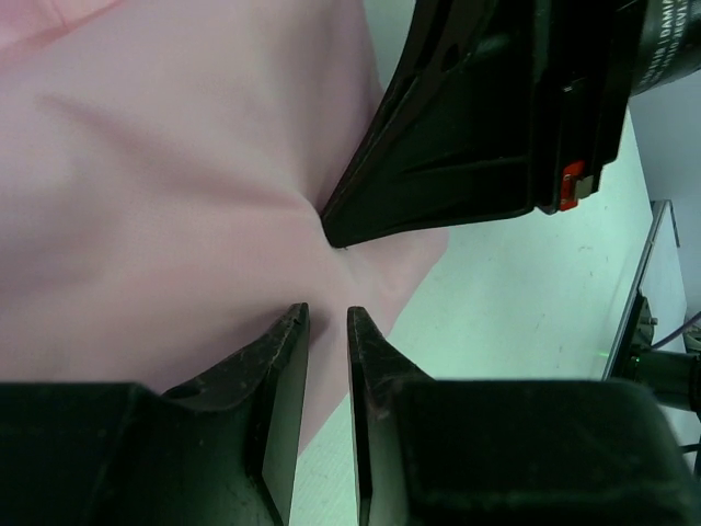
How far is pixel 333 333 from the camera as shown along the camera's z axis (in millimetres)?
179

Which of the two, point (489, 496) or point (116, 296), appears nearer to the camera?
point (489, 496)

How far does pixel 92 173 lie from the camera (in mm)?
114

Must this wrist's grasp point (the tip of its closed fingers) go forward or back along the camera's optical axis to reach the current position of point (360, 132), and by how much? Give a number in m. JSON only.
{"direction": "forward", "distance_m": 0.044}

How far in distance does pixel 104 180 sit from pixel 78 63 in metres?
0.031

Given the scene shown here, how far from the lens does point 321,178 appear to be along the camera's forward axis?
177 mm

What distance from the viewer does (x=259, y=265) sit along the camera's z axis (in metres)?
0.152

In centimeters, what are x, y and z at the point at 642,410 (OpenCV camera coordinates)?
(2.4, 1.2, 3.4)

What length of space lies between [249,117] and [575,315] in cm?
36.8

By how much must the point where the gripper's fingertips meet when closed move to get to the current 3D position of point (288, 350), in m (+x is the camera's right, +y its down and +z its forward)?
(-0.008, 0.004, -0.044)

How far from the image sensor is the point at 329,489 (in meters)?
0.201

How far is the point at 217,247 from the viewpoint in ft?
0.467

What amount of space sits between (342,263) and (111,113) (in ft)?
0.324

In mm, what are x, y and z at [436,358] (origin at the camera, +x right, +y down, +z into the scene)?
(56, 55, 256)

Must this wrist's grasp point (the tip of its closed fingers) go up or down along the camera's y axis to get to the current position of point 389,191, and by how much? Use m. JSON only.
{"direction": "up", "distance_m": 0.045}

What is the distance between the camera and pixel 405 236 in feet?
0.735

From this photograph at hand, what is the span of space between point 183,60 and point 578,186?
0.459 feet

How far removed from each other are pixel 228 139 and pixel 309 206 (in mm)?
40

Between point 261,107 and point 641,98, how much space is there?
0.594 metres

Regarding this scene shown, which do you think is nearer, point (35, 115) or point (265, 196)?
point (35, 115)

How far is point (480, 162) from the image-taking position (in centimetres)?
15.3

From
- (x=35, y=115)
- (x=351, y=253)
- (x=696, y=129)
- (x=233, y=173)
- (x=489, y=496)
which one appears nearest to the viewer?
(x=489, y=496)

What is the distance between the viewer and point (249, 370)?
0.290 ft

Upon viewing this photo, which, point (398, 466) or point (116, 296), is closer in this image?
point (398, 466)

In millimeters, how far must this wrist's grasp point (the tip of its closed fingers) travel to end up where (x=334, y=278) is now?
29

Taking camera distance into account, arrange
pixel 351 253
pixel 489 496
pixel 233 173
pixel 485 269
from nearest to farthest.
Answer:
pixel 489 496 → pixel 233 173 → pixel 351 253 → pixel 485 269

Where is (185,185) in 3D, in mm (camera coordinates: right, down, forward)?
(-48, -25, 132)
